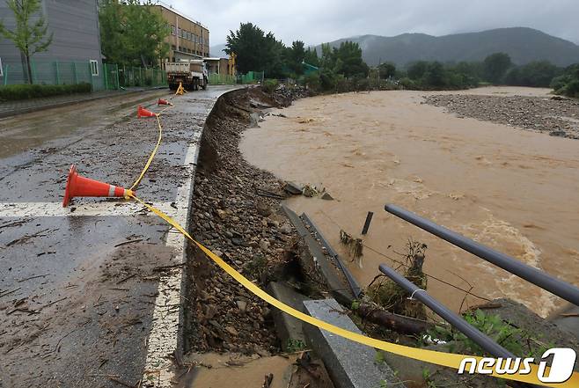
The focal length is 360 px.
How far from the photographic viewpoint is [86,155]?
7.09m

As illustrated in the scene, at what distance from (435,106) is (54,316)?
128ft

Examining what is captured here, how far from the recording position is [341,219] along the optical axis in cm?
754

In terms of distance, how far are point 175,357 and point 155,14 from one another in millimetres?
37543

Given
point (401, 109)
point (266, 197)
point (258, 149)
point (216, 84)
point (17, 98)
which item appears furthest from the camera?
point (216, 84)

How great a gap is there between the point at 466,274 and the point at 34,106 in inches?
662

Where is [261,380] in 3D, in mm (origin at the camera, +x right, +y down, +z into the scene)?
(-166, 1117, 2162)

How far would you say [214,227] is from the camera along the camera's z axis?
16.2 ft

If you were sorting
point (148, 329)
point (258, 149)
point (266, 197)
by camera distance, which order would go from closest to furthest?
point (148, 329), point (266, 197), point (258, 149)

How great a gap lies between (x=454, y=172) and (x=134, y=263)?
1071 centimetres

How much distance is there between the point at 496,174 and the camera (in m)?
11.5

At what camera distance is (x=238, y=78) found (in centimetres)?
5334

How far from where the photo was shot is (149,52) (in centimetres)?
3338

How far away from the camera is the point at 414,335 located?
2773mm

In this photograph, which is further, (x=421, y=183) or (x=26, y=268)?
(x=421, y=183)

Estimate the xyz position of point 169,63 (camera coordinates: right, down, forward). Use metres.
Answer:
(-9.21, -9.99, 27.69)

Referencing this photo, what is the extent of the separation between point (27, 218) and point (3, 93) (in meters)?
15.5

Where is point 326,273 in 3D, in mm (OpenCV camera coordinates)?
(477, 1009, 4602)

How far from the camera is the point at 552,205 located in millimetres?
9000

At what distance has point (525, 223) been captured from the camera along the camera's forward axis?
7789 mm

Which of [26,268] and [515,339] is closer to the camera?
[515,339]

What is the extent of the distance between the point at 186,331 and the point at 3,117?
13.8 meters

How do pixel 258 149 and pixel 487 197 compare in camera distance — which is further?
pixel 258 149
